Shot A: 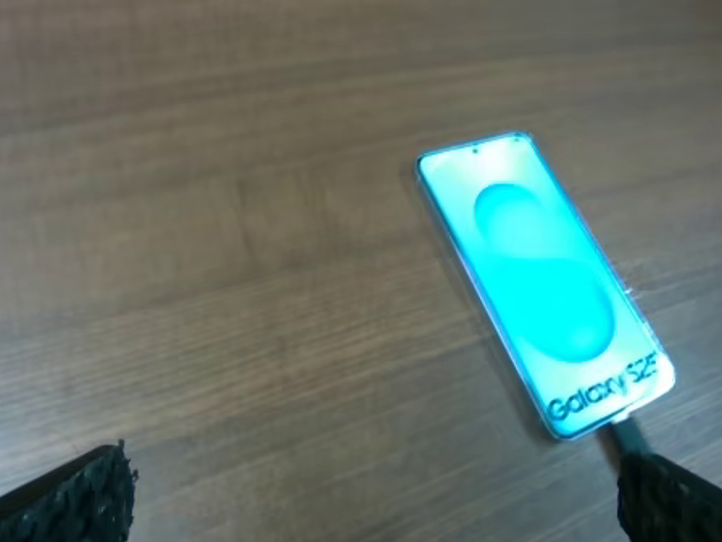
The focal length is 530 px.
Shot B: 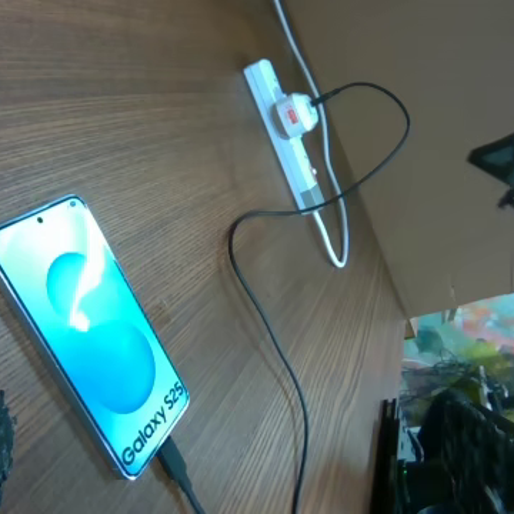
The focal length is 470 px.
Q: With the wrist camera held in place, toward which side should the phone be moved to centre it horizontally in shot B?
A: Right
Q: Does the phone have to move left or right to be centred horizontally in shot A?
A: Left
